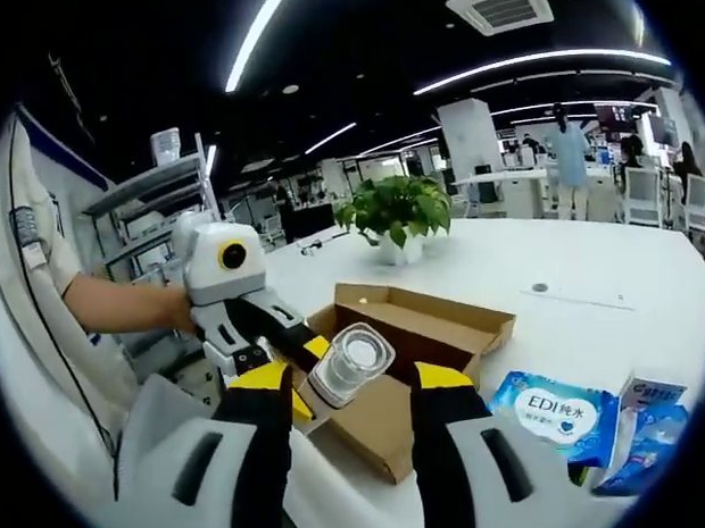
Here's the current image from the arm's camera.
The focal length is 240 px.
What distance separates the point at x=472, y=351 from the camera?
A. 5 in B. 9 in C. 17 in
B. 9 in
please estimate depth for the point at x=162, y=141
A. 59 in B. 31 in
A. 59 in
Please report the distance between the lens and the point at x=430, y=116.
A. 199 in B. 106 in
A. 199 in
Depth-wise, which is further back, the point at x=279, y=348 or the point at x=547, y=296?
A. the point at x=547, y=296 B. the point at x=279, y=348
A. the point at x=547, y=296
